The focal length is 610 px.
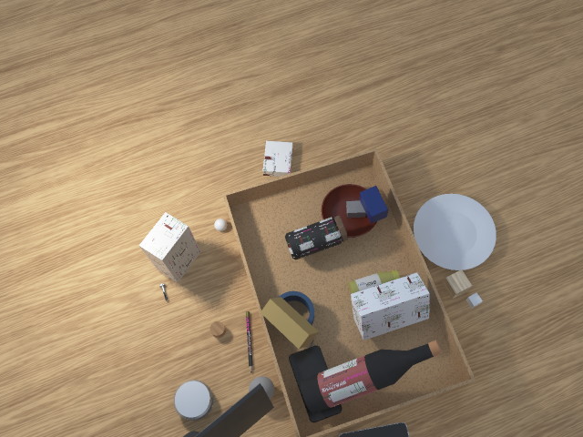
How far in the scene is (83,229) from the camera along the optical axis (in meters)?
1.547

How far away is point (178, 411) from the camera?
4.393 feet

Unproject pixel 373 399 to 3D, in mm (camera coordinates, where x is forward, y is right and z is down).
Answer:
(1366, 183, 405)

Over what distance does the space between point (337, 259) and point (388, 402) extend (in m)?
0.353

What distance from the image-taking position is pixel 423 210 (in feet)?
5.000

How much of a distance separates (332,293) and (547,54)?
0.933 m

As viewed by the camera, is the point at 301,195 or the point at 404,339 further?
the point at 301,195

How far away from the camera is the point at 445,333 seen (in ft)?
4.571

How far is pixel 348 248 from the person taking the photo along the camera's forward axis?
1505mm

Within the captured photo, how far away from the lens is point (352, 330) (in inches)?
56.19

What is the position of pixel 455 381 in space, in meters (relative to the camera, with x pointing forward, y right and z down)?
(1.375, 0.370, 0.370)

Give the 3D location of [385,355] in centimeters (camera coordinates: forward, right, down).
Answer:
(126.5, 19.6, 28.4)

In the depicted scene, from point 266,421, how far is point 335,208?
0.536 meters

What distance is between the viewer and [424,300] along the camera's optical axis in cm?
135.4

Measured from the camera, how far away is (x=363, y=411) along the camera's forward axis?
1.357 metres

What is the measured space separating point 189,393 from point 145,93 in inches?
32.60

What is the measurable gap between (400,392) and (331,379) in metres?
0.190

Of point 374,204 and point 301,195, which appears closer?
point 374,204

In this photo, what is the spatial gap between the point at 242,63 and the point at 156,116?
287 mm

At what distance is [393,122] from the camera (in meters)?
1.642
